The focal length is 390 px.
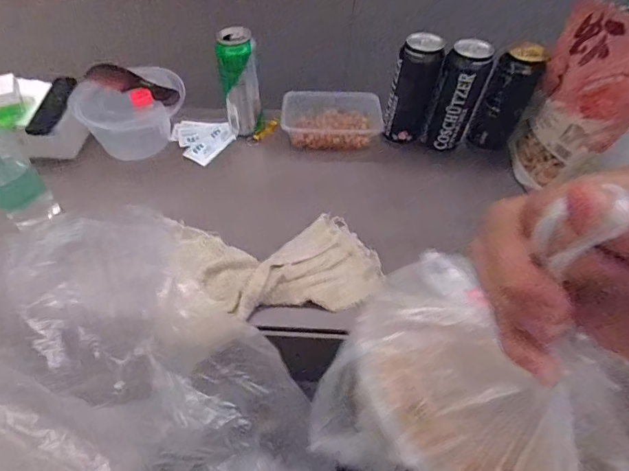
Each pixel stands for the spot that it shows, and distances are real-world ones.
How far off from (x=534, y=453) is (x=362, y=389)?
8.2 centimetres

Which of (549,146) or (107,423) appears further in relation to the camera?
(549,146)

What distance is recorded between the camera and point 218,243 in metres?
0.531

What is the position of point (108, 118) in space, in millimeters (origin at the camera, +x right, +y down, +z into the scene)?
(-324, -185, 577)

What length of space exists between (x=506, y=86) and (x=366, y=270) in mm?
361

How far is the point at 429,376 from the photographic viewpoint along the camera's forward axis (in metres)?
0.210

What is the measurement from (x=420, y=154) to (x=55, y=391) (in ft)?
2.029

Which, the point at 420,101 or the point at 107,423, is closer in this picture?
the point at 107,423

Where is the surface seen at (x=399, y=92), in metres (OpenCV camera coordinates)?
(0.132, -0.226, 0.625)

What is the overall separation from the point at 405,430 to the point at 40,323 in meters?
0.275

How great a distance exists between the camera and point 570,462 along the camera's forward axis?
0.597ft

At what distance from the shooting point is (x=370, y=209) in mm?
736

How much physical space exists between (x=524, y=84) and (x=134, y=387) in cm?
63.9

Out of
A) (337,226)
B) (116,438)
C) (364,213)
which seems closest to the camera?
(116,438)

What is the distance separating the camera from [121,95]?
0.595 meters

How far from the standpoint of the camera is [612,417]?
0.647ft

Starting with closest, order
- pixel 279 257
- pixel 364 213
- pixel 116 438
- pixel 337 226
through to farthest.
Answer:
1. pixel 116 438
2. pixel 279 257
3. pixel 337 226
4. pixel 364 213

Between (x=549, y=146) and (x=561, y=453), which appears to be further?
(x=549, y=146)

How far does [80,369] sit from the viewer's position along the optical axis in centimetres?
28.1

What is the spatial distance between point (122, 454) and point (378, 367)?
0.174 m

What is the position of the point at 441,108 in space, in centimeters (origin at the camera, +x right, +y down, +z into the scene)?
(19.4, -19.7, 62.1)

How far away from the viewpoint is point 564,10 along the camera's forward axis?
0.574 meters

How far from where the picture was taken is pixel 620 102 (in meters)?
0.507
